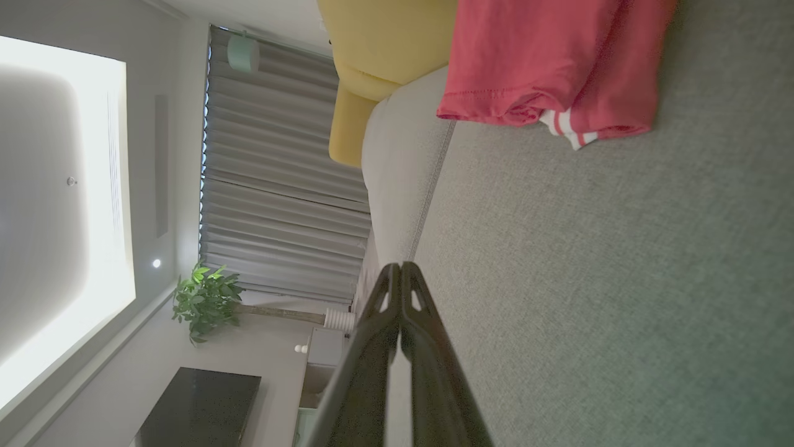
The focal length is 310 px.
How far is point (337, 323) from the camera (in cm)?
352.3
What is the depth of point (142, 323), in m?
3.116
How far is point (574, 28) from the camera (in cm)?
13.6
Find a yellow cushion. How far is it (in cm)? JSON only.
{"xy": [354, 106], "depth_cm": 259.9}
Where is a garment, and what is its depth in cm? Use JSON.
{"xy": [555, 59], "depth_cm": 14.3}
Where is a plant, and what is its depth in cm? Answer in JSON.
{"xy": [205, 297], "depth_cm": 308.8}
